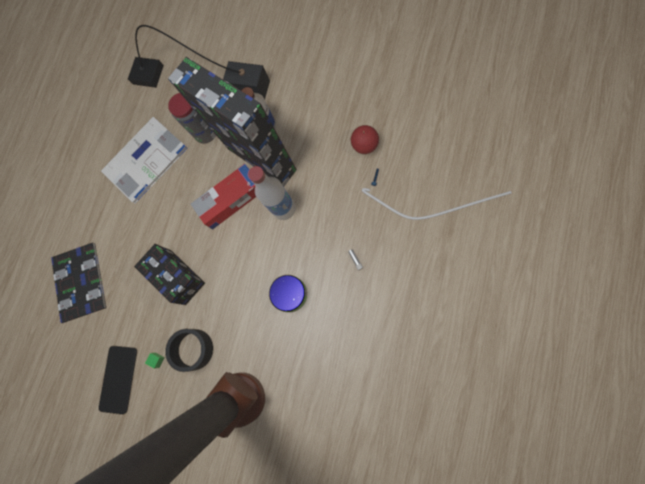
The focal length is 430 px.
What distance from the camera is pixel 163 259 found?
978 mm

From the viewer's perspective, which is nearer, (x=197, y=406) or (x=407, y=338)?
(x=197, y=406)

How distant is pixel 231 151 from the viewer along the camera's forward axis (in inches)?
42.83

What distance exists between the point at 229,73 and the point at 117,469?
914mm

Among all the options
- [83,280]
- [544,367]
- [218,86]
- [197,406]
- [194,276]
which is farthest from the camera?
[83,280]

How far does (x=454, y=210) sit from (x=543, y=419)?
47.0cm

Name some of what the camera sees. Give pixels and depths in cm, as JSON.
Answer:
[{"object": "box", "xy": [169, 275], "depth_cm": 96.7}, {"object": "book", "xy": [143, 160], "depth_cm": 112.3}, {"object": "jar", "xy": [189, 119], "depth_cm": 99.9}]

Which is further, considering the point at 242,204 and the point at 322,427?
the point at 242,204

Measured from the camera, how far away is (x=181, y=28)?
1.22 metres

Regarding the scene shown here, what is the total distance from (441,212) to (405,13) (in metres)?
0.55

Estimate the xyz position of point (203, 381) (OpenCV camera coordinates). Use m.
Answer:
(-0.275, 0.323, 0.984)

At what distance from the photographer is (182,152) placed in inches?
44.25

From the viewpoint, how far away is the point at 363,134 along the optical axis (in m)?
0.99

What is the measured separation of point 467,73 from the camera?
3.452 feet

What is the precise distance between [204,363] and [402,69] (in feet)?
2.83

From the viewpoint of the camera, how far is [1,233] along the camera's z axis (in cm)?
115.6

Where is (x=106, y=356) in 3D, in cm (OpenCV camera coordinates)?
(-52.5, 27.9, 103.3)

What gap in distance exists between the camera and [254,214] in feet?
3.46
